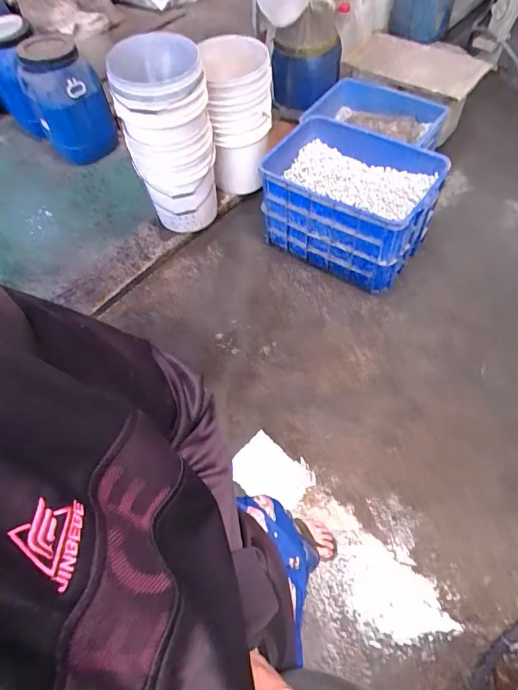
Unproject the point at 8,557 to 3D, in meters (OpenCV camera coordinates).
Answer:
(-0.100, 0.085, 0.172)

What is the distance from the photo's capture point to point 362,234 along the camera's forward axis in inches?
61.44

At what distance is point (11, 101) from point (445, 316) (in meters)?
2.417

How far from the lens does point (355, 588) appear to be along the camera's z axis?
3.965 ft

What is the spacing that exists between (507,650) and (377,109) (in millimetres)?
2144

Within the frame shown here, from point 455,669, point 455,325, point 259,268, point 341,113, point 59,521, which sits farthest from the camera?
point 341,113

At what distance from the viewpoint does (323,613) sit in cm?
118.6

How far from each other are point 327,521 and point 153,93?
1.380 meters

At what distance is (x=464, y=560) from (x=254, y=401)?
2.620ft

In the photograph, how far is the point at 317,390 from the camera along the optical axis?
152.8 centimetres

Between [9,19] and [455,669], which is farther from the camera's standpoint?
[9,19]

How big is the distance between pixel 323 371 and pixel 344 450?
0.308 m

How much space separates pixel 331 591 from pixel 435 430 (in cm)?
77.9

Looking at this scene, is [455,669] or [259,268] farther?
[259,268]

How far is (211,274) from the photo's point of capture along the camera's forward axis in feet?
6.155

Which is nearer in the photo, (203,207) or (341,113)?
(203,207)

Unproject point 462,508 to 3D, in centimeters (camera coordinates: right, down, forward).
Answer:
(65.5, 52.6, 138.9)

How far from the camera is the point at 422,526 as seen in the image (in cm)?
127.2

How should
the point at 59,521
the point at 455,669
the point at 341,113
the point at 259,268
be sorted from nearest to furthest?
1. the point at 59,521
2. the point at 455,669
3. the point at 259,268
4. the point at 341,113

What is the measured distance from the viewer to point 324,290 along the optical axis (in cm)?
176.6

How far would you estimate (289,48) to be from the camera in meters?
1.899

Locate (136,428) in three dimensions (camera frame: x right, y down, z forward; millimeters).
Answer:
(-67, 46, 238)

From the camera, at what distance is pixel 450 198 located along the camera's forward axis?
202.8 cm
